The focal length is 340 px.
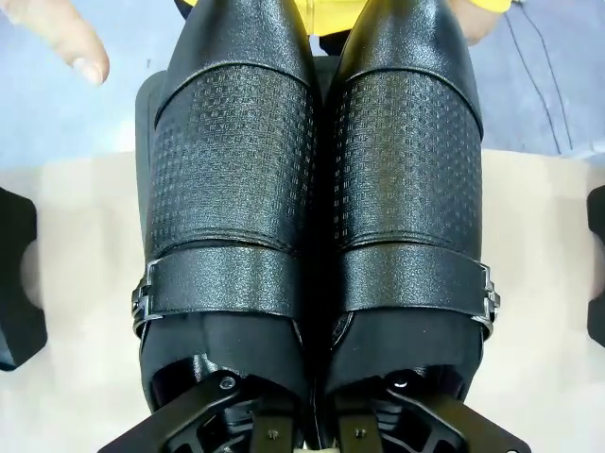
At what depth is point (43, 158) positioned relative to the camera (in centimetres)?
114.4

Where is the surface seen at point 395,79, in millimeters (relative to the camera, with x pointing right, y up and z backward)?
(34, 57, -115)

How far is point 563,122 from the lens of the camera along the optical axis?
1.07 meters

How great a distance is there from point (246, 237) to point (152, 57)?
136.2cm

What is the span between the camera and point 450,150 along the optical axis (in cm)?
11.3

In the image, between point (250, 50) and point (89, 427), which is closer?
point (250, 50)

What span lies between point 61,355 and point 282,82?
378mm

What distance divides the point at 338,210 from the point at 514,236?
0.25m

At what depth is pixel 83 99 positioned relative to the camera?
1.14m

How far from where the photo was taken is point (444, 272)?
0.325 feet

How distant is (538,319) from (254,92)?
33.2cm

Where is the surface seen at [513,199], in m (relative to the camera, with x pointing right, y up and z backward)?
(0.203, 0.033, -0.287)

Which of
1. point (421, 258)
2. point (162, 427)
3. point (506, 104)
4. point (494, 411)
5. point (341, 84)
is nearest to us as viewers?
point (162, 427)

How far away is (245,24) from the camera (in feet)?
0.38

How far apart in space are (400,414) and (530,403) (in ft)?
1.02

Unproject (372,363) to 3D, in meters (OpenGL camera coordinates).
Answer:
(0.020, -0.037, -0.090)

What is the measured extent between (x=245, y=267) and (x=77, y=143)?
4.633 ft

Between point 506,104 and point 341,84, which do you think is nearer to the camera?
point 341,84

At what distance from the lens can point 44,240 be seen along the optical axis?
12.20 inches

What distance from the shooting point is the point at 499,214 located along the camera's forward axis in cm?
28.7

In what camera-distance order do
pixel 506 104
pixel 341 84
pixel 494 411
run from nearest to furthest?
1. pixel 341 84
2. pixel 494 411
3. pixel 506 104

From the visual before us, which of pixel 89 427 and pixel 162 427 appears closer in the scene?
pixel 162 427

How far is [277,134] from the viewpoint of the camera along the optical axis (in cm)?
11.2
